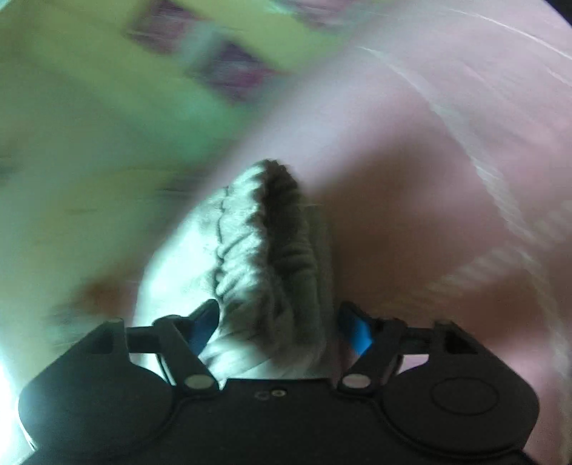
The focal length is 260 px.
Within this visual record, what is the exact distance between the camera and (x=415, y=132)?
191 mm

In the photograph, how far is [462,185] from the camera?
13.2 centimetres

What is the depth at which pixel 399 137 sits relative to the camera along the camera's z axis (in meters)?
0.206

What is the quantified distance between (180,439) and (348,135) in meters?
0.314

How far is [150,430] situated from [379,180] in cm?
21.4

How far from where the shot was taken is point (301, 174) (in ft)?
1.121

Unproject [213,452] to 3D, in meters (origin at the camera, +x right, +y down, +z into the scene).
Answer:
(-0.012, 0.038, 0.037)

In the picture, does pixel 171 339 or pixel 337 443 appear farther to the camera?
pixel 171 339

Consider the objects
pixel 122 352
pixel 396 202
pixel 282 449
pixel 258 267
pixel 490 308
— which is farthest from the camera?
pixel 396 202

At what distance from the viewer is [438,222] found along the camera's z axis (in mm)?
138

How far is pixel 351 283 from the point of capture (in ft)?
0.561

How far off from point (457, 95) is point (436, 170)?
0.087 m

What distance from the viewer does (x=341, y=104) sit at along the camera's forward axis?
360 mm

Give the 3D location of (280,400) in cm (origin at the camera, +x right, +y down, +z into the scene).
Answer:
(0.0, 3.5, 5.3)

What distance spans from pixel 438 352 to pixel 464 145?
14.6 cm

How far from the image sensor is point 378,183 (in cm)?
20.1

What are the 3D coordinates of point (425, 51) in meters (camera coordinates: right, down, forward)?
(0.183, -0.239, 0.236)

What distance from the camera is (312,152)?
34.8 centimetres

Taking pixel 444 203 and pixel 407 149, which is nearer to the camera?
pixel 444 203

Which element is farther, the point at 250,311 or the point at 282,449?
the point at 250,311

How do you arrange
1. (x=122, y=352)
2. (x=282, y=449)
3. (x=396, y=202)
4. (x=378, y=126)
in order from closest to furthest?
(x=282, y=449) → (x=122, y=352) → (x=396, y=202) → (x=378, y=126)

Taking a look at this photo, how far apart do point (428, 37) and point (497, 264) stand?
0.346 metres

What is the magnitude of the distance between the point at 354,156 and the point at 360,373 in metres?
0.235
